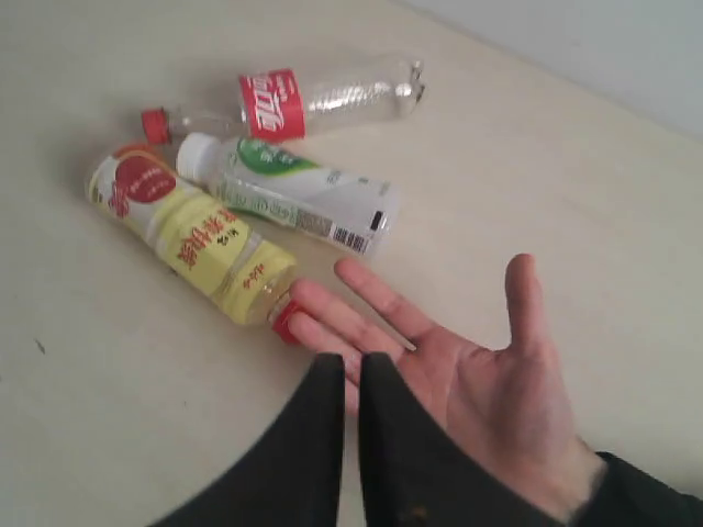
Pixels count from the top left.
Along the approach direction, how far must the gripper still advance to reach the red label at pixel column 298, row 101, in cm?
35.0

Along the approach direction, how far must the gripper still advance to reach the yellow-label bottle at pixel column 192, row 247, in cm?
24.5

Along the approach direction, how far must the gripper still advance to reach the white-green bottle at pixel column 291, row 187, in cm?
28.4

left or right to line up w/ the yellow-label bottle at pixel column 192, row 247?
left

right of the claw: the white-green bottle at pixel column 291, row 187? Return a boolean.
False

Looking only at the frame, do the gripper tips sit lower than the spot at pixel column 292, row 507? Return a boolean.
False

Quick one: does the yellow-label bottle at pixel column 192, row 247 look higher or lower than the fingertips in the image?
Higher

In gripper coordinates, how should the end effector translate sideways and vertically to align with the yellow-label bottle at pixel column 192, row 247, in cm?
left: 10.6 and down: 5.9

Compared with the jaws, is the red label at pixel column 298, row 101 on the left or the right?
left

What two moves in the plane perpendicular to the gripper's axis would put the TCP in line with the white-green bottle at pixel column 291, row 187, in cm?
left: 4.1 and down: 2.7

